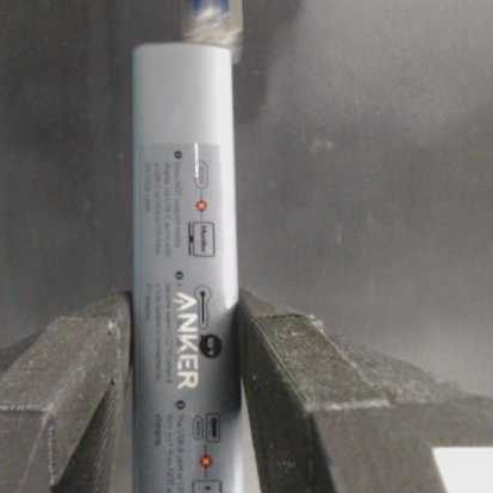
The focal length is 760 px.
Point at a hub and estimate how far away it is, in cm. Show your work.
Position in the image: (183, 238)
Edge pixels: (132, 290), (237, 289)
Apparent size = √((237 − 132)² + (290 − 289)²) = 105 px
Actual size ≈ 2.2 cm
Depth = focal length × actual size ÷ apparent size = 760 × 2.2 ÷ 105 = 15.9 cm
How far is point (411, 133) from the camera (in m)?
0.245
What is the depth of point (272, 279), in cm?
23.9
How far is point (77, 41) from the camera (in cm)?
24.7
